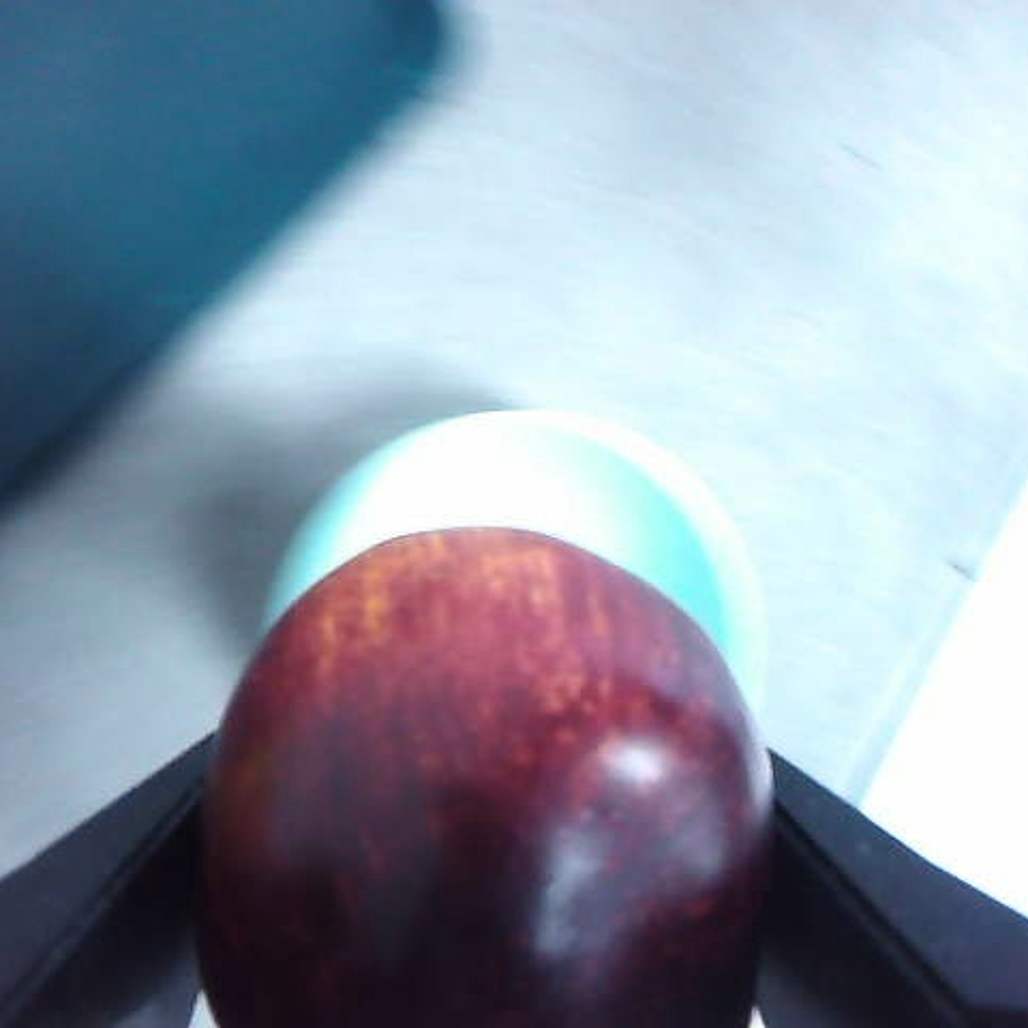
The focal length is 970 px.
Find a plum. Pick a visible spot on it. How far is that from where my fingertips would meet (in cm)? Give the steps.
Where the fingertips would meet: at (484, 748), depth ≈ 12.3 cm
Plum: at (482, 782), depth ≈ 8.2 cm
Forward = object depth − fingertip depth = 8.2 − 12.3 = -4.1 cm
Right of the fingertips ≈ 0.0 cm
Down from the fingertips ≈ -0.7 cm
Straight-line distance = √(forward² + right² + down²) = √((-4.1)² + 0.0² + (-0.7)²) = 4.2 cm
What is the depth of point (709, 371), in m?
0.333
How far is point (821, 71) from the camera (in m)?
0.370
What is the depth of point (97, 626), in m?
0.263
